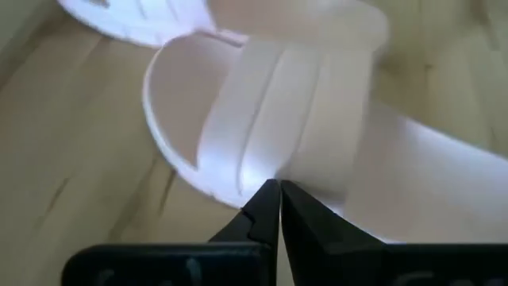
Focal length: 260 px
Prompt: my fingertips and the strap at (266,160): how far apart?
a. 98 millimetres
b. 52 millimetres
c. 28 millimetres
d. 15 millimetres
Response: d

